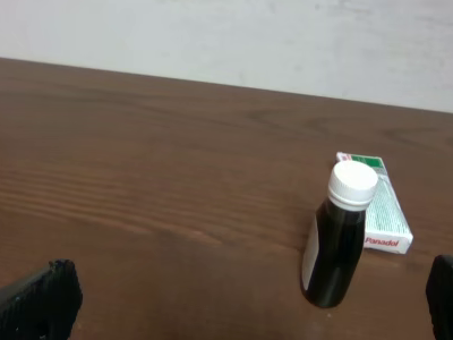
the bottle fingertip range ... 6.6 inches
